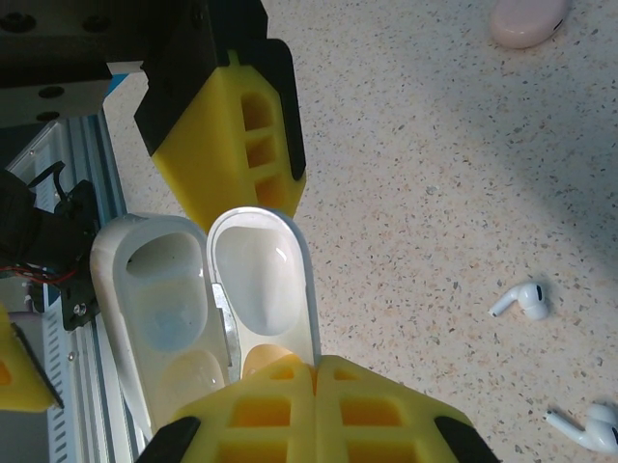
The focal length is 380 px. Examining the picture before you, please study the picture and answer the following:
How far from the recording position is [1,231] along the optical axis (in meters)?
0.361

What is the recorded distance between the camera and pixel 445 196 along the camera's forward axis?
272 millimetres

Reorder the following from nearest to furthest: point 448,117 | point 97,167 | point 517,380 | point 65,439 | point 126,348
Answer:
point 126,348
point 517,380
point 448,117
point 65,439
point 97,167

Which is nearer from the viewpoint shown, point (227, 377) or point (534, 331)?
point (227, 377)

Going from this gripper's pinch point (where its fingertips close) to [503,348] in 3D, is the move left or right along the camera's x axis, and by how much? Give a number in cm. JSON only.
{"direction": "right", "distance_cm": 11.5}

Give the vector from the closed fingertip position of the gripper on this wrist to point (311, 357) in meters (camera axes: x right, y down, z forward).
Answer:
(-0.001, -0.008, -0.010)

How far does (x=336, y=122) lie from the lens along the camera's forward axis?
13.47 inches

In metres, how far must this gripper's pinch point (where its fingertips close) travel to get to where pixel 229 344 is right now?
0.029

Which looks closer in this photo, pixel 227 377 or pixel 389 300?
pixel 227 377

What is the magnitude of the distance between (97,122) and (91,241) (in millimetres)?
220

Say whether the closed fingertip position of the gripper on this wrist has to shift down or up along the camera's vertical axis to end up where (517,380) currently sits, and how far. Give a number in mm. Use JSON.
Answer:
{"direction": "down", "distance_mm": 50}

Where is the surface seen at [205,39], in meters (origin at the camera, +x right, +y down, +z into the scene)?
(-0.026, -0.049, 0.093)

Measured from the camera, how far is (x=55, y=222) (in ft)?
1.374

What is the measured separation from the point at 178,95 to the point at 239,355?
0.246 feet

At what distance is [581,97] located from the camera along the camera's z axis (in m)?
0.249

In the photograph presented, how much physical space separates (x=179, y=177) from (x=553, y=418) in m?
0.221

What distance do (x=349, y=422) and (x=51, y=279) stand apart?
46.3cm

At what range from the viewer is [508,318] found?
0.229 meters

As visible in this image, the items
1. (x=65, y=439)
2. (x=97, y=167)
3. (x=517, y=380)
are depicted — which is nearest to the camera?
(x=517, y=380)

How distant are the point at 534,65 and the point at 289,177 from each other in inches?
10.03

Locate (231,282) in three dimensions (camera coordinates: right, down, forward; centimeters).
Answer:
(-2.1, 1.2, 9.9)

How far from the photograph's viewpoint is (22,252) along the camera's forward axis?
14.99 inches

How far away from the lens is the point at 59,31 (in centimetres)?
8.8

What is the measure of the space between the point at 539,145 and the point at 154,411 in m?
0.270

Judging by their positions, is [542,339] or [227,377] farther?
[542,339]

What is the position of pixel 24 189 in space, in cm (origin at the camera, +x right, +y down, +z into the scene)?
(-29.8, -4.8, 39.0)

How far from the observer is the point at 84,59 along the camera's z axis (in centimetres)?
10.2
